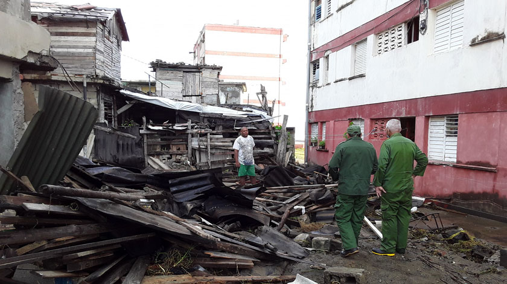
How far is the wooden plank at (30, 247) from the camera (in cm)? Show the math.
Endpoints: (16, 253), (46, 240)
Physical size ~ 31.5 cm
Apparent size = sqrt((46 - 16)**2 + (253 - 240)**2) = 33 px
Focal length ~ 320 px
Distance from the camera = focal length * physical size / apparent size = 320 * 31.5 / 33 = 305.5 cm
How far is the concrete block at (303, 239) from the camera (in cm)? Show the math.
Endpoints: (293, 240), (311, 240)
Physical size ~ 29.8 cm
Apparent size = 311 - 293 = 18 px
Distance from the camera = focal length * physical size / apparent size = 320 * 29.8 / 18 = 529.8 cm
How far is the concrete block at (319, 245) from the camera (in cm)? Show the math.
Endpoints: (311, 244), (330, 244)
Physical size ~ 30.9 cm
Apparent size = 330 - 311 = 19 px
Distance from the camera = focal length * physical size / apparent size = 320 * 30.9 / 19 = 520.4 cm
